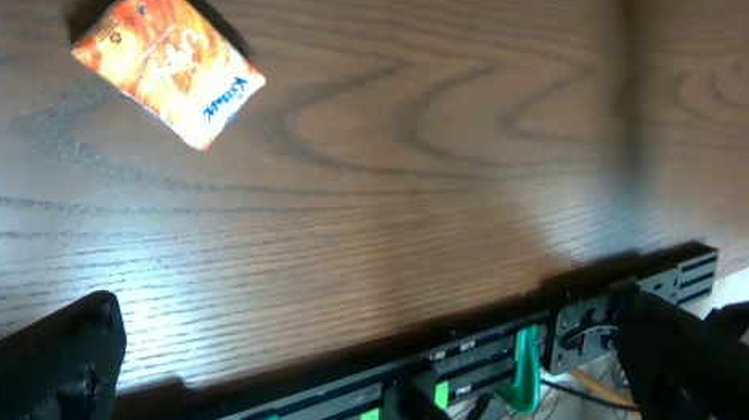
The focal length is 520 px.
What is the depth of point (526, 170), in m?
0.43
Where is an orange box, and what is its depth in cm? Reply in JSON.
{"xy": [153, 47], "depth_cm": 23.3}
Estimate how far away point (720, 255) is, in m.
0.67
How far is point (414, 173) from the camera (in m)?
0.37
